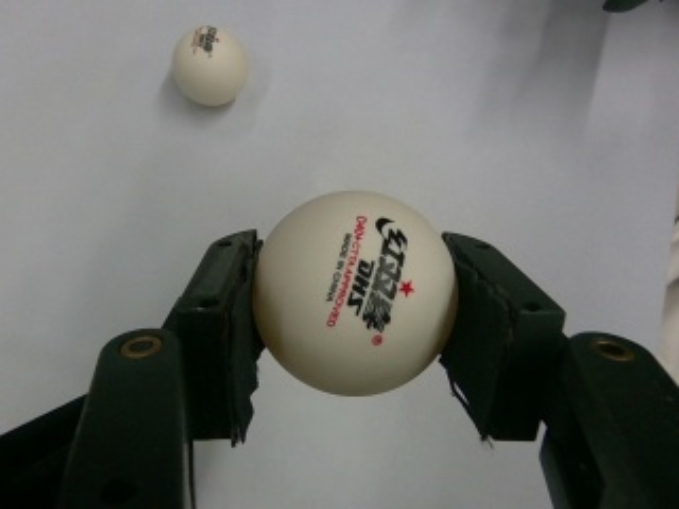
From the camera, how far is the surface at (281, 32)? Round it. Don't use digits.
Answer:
Twenty-eight centimetres
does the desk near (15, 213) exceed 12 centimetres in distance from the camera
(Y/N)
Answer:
Y
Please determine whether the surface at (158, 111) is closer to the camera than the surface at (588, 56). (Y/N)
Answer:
Y
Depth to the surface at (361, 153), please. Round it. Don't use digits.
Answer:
Twenty-six centimetres
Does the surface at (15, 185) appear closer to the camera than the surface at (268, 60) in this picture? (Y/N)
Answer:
Y
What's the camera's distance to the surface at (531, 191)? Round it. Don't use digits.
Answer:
Twenty-seven centimetres
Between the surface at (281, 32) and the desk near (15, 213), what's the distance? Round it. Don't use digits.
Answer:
Eighteen centimetres
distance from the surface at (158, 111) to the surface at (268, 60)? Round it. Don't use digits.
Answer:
Seven centimetres
